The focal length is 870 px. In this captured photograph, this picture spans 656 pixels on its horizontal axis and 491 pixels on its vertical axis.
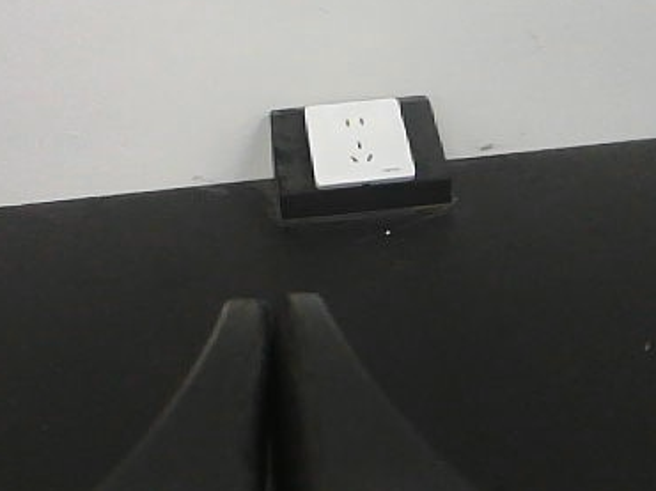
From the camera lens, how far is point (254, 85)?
0.78 m

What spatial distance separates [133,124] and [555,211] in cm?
37.4

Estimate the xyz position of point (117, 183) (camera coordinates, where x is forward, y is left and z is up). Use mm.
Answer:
(806, 196, 57)

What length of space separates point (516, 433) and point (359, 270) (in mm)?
196

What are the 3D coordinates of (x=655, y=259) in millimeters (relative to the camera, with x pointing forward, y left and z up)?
(658, -235, -9)

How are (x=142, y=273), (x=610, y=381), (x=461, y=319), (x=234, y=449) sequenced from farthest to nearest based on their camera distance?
(x=142, y=273) → (x=461, y=319) → (x=610, y=381) → (x=234, y=449)

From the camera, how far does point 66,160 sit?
31.02 inches

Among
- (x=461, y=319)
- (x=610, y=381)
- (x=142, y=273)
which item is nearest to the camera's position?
(x=610, y=381)

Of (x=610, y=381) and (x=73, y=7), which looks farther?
(x=73, y=7)

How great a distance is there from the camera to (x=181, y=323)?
616mm

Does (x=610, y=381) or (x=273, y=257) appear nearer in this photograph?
(x=610, y=381)

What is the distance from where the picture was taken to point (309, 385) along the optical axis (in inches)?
3.69

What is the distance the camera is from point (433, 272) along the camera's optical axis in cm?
66.0

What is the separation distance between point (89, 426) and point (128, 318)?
114 millimetres

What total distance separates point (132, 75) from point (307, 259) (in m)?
0.24

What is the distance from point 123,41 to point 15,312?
0.835 ft

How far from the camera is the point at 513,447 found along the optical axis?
0.50 meters

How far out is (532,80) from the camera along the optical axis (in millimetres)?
810

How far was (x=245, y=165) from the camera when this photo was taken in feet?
2.67

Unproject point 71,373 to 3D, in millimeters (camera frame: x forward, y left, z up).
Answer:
(571, 166, -82)

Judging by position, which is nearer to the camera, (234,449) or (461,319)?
(234,449)

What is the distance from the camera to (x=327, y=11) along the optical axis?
0.75 m

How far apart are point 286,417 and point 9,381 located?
509mm
